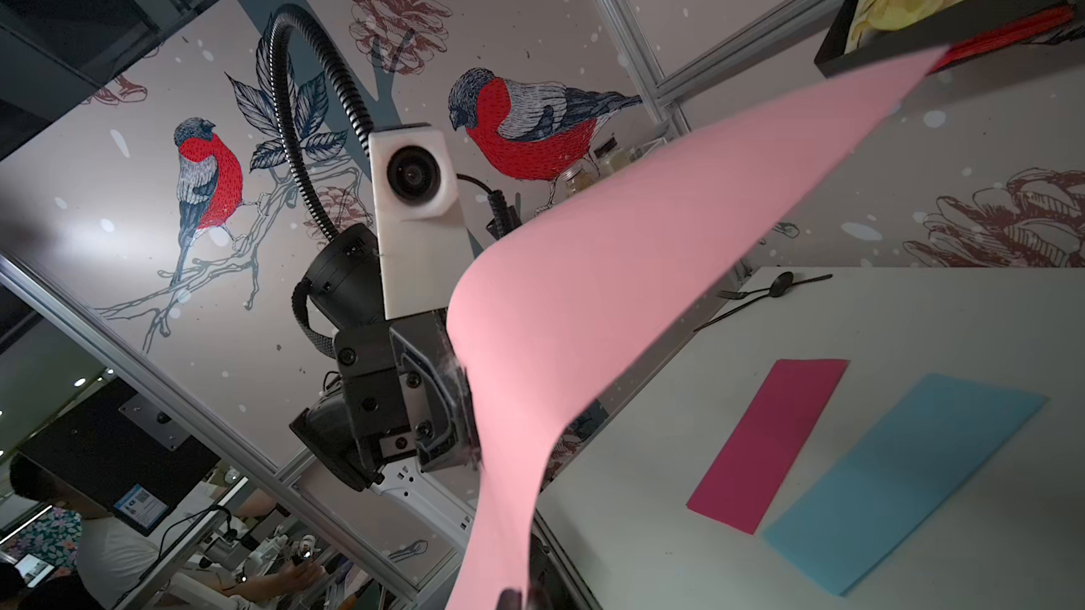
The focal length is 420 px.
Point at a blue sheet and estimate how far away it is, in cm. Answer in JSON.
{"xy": [953, 420], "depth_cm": 48.4}
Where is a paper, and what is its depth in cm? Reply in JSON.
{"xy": [733, 495], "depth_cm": 59.5}
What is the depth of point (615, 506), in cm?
72.1
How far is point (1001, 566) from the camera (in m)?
0.38
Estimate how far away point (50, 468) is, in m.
0.68
